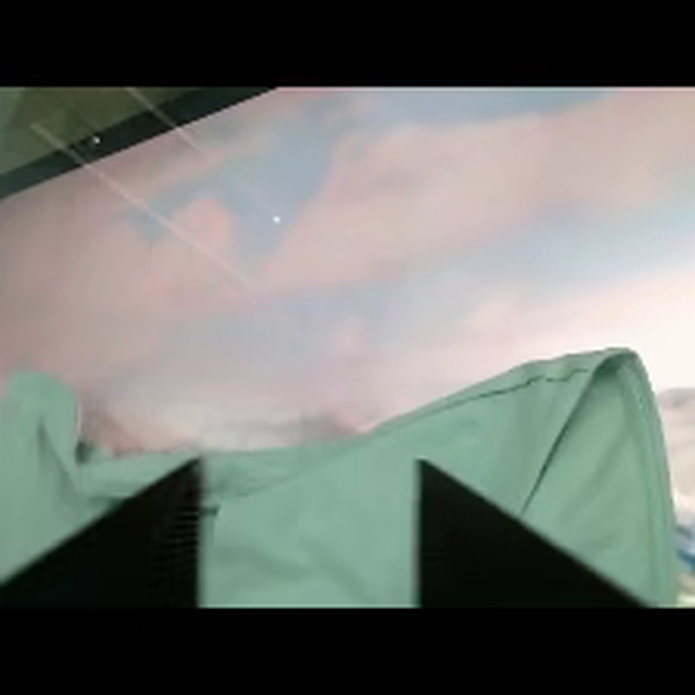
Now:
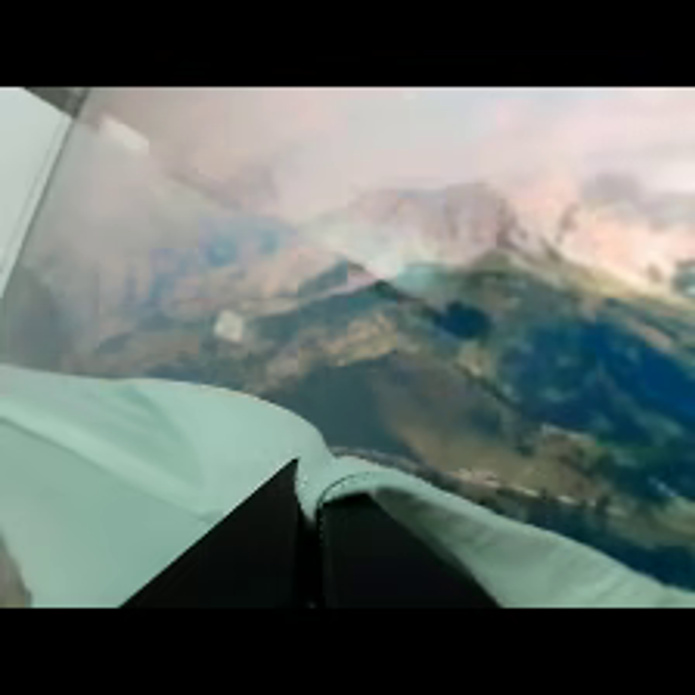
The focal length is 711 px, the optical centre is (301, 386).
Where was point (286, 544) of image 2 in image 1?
on the gripper
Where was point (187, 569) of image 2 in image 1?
on the gripper
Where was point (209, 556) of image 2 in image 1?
on the gripper
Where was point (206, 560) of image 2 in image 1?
on the gripper
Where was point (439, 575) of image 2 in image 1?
on the gripper
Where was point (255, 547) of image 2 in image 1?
on the gripper
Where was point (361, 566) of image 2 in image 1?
on the gripper
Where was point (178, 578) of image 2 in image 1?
on the gripper
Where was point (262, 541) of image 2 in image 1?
on the gripper
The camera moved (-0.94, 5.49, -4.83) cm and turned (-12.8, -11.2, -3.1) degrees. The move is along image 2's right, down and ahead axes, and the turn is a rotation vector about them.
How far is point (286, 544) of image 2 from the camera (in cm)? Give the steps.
Match in image 1: it moves with the camera, so can't triangulate
Estimated depth ~ 12.7 cm
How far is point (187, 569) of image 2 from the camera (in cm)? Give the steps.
Match in image 1: it moves with the camera, so can't triangulate
Estimated depth ~ 11.3 cm
